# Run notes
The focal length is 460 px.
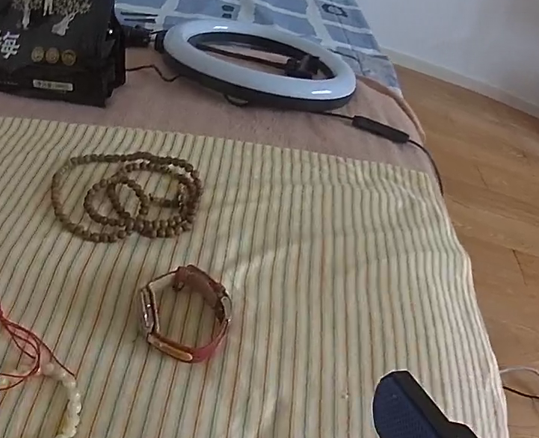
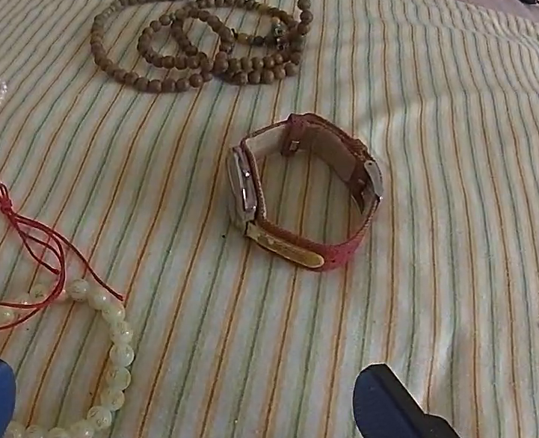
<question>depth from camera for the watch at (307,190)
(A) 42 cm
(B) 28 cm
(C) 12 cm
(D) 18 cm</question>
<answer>(D) 18 cm</answer>
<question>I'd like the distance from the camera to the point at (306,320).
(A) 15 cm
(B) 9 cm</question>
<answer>(A) 15 cm</answer>
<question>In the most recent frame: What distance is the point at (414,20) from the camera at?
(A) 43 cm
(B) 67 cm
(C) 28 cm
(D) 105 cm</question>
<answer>(C) 28 cm</answer>
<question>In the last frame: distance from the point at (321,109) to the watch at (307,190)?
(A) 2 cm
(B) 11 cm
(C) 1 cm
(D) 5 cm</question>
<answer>(D) 5 cm</answer>
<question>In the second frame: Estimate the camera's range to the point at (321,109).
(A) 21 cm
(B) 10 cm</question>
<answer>(A) 21 cm</answer>
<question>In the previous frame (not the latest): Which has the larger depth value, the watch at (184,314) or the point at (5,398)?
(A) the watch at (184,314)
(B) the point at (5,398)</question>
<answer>(A) the watch at (184,314)</answer>
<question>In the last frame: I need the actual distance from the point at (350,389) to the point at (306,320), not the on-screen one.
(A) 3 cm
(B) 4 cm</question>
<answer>(A) 3 cm</answer>
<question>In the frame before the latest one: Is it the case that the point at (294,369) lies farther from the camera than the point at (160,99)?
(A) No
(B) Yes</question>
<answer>(A) No</answer>
